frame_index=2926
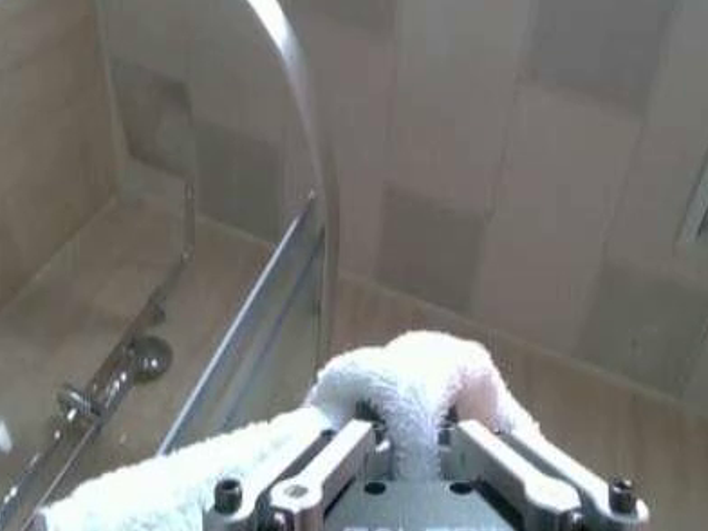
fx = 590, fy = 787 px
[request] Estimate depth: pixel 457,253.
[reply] 5.4 feet.
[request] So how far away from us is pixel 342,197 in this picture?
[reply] 5.5 feet.
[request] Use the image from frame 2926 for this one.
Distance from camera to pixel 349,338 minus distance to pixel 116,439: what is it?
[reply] 0.8 feet.
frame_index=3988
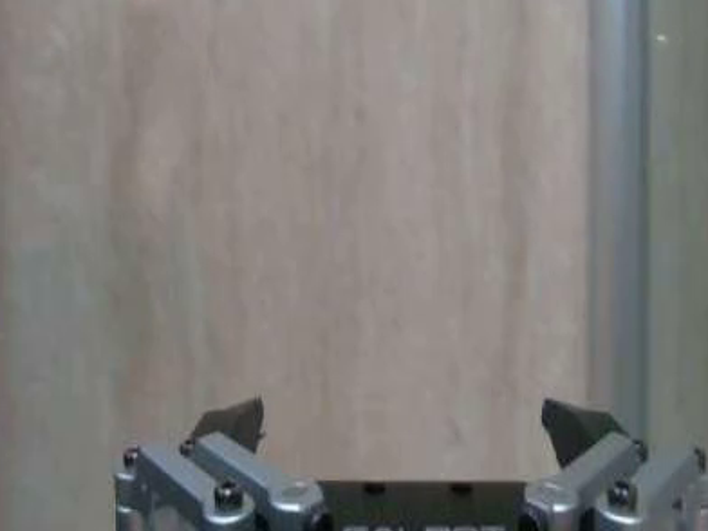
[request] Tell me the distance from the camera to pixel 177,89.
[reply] 1.5 feet.
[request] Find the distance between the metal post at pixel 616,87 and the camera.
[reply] 1.7 feet.
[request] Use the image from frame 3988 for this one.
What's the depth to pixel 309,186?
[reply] 1.6 feet.
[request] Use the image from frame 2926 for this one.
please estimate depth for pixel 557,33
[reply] 4.3 feet.
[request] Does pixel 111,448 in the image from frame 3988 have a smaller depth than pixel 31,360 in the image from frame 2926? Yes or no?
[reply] Yes.
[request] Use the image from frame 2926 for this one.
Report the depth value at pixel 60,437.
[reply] 4.5 feet.
